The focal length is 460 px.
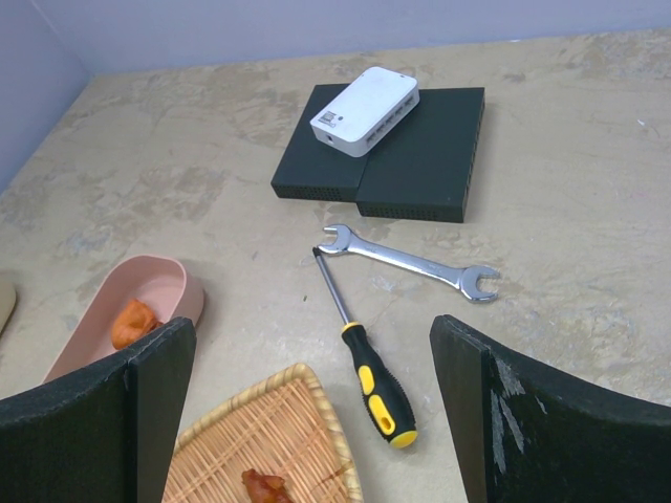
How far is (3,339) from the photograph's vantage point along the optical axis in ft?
1.621

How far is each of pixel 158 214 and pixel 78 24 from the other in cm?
42.5

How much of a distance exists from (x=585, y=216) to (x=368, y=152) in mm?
206

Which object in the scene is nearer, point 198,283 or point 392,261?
point 392,261

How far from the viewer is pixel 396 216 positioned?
43.9 centimetres

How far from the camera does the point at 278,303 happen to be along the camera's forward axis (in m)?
0.425

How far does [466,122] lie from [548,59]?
14.6 cm

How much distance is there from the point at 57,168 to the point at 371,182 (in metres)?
0.505

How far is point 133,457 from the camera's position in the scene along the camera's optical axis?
0.314 feet

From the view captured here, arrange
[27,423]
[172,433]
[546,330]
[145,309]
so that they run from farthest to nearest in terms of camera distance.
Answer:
[145,309] > [546,330] > [172,433] > [27,423]

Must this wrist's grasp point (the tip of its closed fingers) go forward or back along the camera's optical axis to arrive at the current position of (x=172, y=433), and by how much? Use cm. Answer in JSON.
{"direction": "back", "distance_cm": 2.5}

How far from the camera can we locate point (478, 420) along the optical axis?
0.107 metres

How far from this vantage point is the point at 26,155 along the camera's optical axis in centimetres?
71.6

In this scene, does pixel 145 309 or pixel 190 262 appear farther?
pixel 190 262

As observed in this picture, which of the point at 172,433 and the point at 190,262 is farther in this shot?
the point at 190,262

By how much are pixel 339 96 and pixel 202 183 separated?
194 mm

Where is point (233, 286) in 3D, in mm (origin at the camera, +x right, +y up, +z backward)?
(-102, -35, -450)

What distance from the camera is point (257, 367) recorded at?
394 millimetres

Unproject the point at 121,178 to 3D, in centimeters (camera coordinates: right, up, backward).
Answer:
(-28.9, 9.8, -60.2)

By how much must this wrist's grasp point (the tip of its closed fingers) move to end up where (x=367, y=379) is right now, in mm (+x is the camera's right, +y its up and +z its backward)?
(31, -67, -189)

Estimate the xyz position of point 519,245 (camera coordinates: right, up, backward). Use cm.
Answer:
(15.6, 0.5, -39.3)

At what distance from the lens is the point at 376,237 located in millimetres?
437

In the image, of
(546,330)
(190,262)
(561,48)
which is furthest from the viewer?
(561,48)

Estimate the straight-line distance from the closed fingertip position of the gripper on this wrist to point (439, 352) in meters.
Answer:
0.040

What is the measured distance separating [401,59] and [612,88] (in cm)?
24.1

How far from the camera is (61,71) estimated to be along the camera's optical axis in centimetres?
76.1

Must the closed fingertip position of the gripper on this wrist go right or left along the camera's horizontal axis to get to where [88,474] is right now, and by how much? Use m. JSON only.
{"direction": "left", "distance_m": 0.036}
